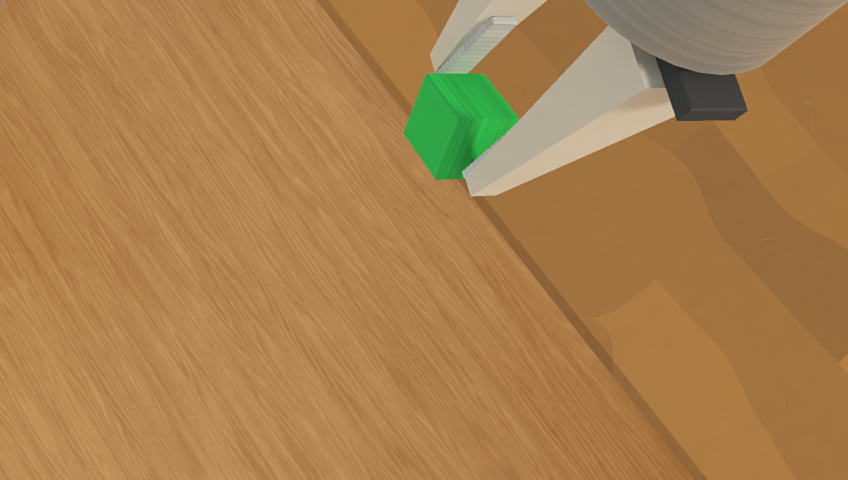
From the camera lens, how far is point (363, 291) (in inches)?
61.91

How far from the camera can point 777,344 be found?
0.690 metres

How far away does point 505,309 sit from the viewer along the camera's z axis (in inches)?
60.53

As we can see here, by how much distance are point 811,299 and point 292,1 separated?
1.112 m

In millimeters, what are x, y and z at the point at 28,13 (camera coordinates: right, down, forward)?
(-472, -270, 1772)

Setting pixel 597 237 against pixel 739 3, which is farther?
pixel 597 237

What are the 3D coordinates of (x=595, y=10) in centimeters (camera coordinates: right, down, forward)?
(3.9, -5.2, 33.5)

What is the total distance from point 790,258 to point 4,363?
1119 millimetres

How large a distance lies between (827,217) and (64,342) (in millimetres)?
1086

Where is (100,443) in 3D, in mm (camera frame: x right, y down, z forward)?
(-341, 215, 1567)

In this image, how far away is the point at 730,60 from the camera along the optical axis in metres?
0.340

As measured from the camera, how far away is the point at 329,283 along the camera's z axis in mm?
1583

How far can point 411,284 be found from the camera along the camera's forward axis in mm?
1566

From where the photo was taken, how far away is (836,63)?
0.733 m

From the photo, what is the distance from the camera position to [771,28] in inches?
12.94

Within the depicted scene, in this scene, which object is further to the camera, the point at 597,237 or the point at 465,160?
the point at 597,237

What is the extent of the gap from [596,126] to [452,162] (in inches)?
2.66

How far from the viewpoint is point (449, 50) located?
432 millimetres

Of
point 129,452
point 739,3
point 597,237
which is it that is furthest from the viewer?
point 129,452

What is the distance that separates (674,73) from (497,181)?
82 millimetres

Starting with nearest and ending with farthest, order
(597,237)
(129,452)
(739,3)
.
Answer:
1. (739,3)
2. (597,237)
3. (129,452)

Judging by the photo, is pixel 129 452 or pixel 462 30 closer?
pixel 462 30

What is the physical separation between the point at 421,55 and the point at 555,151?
39.1cm
